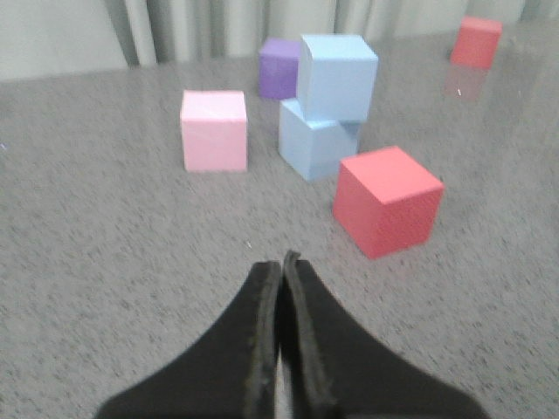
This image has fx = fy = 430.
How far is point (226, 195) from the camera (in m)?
0.41
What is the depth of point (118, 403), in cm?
5.7
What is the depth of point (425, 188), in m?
0.33
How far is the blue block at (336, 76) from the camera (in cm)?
41.0
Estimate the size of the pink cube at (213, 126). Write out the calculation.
Actual span ≈ 8.4 cm
Opposite edges: (213, 91), (213, 170)
Apparent span = 170 − 91 = 79 px
